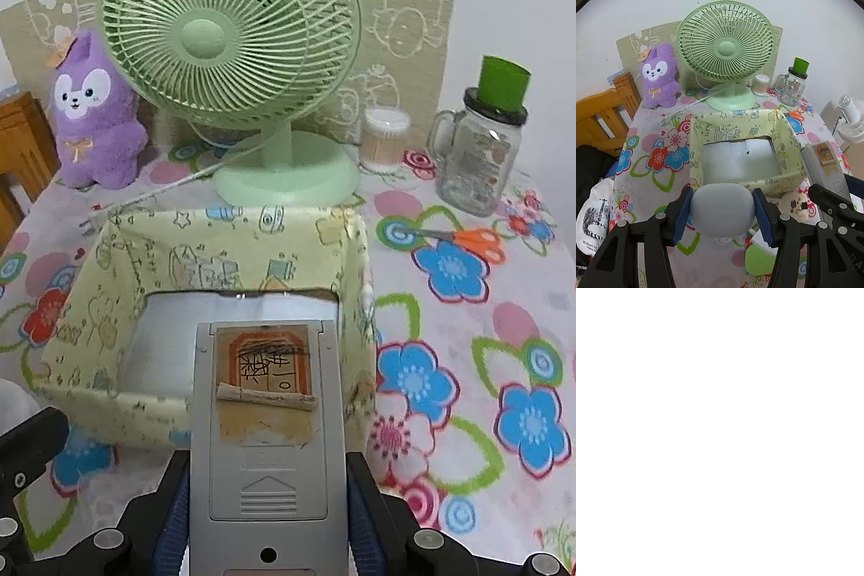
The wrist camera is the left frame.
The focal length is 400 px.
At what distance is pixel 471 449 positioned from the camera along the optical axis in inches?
10.42

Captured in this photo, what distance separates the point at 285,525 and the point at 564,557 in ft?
0.909

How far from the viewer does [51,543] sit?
216 mm

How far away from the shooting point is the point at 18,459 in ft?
0.321

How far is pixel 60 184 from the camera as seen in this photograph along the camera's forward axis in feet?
1.689

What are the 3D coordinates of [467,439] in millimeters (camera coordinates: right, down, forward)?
(139, 110, 269)

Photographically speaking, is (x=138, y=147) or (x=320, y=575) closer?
(x=320, y=575)

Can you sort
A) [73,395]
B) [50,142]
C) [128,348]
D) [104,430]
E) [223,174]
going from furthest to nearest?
1. [50,142]
2. [223,174]
3. [128,348]
4. [104,430]
5. [73,395]

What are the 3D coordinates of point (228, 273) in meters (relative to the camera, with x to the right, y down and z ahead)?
(-0.048, -0.013, 0.324)

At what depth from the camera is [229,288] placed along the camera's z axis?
1.102ft

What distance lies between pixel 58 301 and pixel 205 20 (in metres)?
0.302

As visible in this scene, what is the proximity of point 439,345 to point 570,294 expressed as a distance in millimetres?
194

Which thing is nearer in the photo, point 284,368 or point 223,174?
point 284,368

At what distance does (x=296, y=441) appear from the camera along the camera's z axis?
0.337 ft

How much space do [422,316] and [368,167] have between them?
0.232 m

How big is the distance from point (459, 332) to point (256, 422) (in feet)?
0.919

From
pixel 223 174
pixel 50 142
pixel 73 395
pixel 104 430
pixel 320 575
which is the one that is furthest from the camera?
pixel 50 142

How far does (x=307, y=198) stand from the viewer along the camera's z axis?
17.13 inches

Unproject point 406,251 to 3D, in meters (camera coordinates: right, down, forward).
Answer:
(0.121, -0.040, 0.399)

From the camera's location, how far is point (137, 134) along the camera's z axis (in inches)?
18.13

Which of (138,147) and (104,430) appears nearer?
(104,430)

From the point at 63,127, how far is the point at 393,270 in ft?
1.418

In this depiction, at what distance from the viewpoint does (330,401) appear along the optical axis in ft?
0.357
